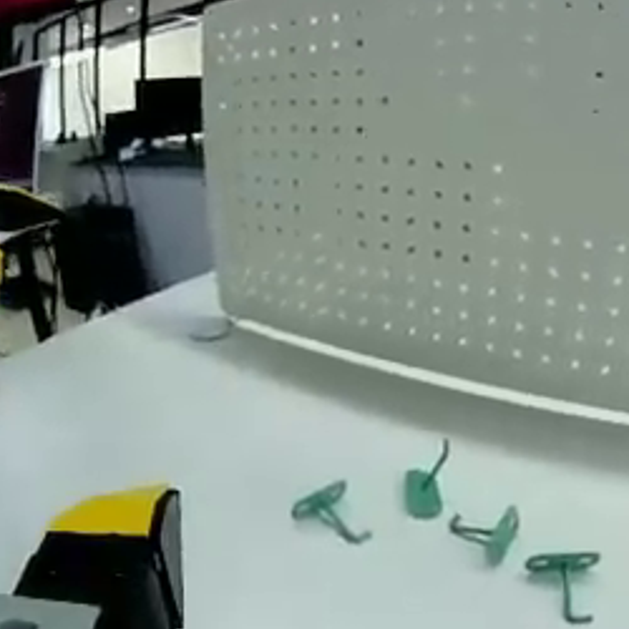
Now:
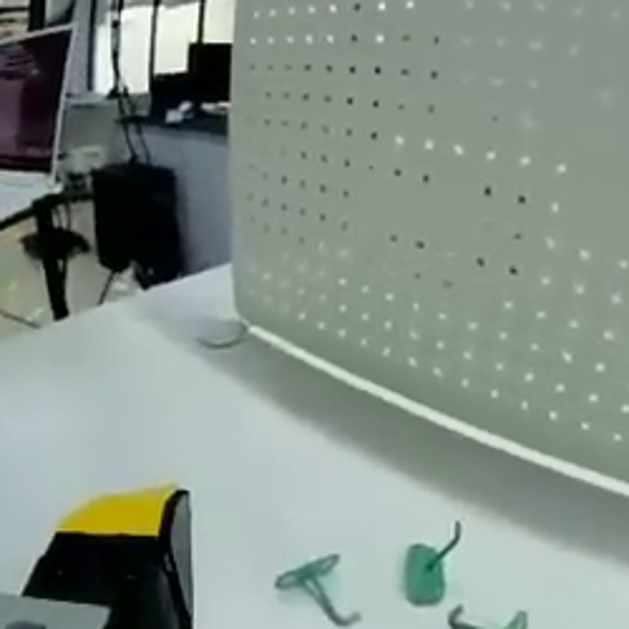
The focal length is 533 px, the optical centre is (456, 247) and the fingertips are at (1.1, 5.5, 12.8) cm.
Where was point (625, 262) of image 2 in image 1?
[574, 227]
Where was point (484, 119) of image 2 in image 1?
[434, 110]
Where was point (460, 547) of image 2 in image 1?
[448, 462]
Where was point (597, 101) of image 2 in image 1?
[537, 89]
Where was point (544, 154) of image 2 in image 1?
[489, 135]
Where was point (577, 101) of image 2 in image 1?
[519, 91]
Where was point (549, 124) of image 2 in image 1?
[495, 112]
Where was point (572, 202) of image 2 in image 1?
[517, 174]
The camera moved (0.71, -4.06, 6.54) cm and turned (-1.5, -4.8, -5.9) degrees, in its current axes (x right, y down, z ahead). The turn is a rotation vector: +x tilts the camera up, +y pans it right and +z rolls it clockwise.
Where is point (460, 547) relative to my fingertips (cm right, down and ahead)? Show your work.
In image 1: (448, 462)
Lens distortion: too large to triangulate
Estimated depth: about 30.9 cm
Right of the camera: about 0.3 cm
Down from the camera: about 19.6 cm
From the fingertips = (right, down, depth) - fingertips = (0.3, 19.6, 30.9) - (1.1, 5.5, 12.8) = (-0.8, 14.1, 18.1) cm
If I closed now, would that point be between the fingertips? no
